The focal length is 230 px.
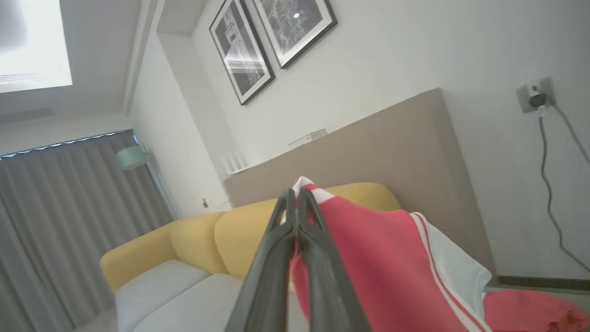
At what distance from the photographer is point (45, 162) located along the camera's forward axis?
8.312 feet

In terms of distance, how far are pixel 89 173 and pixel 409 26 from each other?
370.2 centimetres

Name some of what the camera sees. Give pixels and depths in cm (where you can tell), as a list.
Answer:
- grey curtain [68, 207]: 260.5 cm
- red garment [368, 258]
- wall socket [530, 91]: 67.7 cm

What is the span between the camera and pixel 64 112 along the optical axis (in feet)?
8.532

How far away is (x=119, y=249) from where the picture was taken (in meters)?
2.199

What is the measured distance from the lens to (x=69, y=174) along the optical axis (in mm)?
2667

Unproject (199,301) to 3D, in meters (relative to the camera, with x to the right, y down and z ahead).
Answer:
(-0.475, 0.624, 1.095)

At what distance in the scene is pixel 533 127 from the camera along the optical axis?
71.3cm

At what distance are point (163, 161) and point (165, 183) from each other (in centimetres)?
42.5

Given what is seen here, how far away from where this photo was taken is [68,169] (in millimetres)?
2670

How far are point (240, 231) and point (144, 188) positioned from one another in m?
2.747

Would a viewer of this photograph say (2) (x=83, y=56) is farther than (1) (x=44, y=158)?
No

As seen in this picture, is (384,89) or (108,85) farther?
(108,85)

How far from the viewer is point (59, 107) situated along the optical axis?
8.088ft

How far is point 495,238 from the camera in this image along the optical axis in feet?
2.907

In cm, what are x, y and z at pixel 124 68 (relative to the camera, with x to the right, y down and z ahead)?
(-182.8, -114.5, 233.4)

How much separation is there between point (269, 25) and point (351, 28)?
54.5 centimetres

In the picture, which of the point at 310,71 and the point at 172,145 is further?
the point at 172,145
